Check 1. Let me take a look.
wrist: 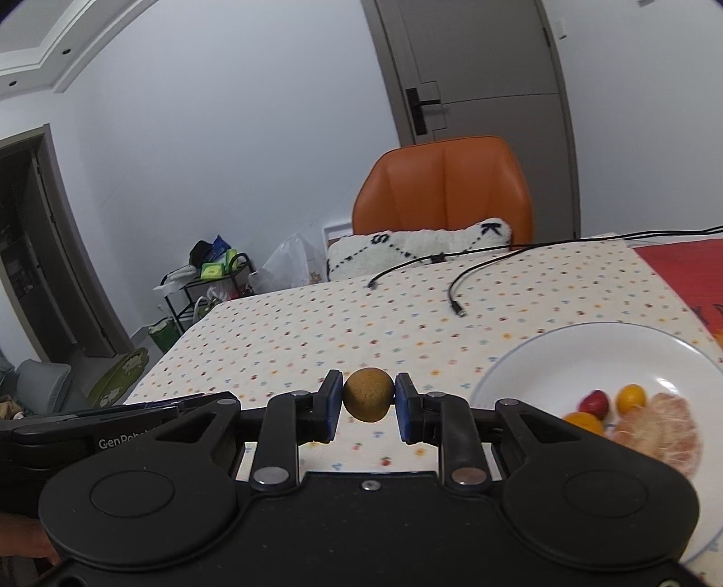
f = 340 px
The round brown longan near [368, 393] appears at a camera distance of 0.12 m.
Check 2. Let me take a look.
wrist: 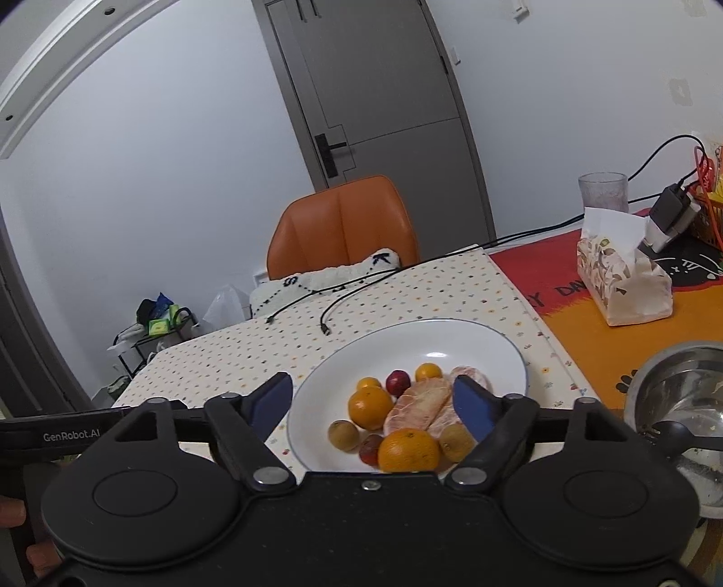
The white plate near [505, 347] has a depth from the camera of 0.28 m.
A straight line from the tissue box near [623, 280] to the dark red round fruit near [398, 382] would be 0.25 m long.
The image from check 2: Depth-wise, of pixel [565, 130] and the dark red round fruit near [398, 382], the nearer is the dark red round fruit near [398, 382].
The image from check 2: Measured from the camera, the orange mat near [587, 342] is 0.29 m away.
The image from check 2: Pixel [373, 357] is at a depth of 0.35 m.
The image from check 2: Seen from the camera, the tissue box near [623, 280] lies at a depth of 0.27 m.
